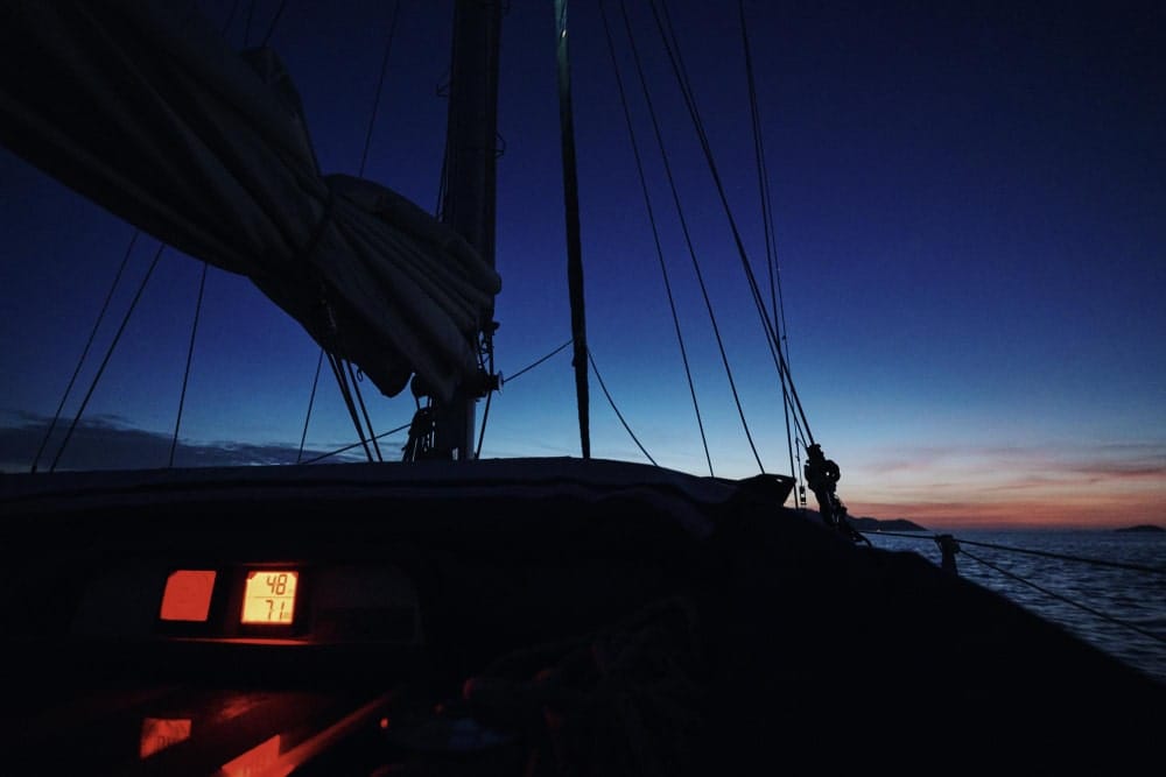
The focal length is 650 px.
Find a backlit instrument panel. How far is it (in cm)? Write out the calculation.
Position in the image: (253, 602)
Edges: (82, 602), (418, 602)
Span in the image = 418 - 82 = 336 px
Actual span ≈ 48.0 cm
Distance = focal length · actual span / span in the image = 650 · 48.0 / 336 = 92.9 cm
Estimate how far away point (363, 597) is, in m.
0.93
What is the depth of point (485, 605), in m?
0.94
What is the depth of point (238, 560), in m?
0.93
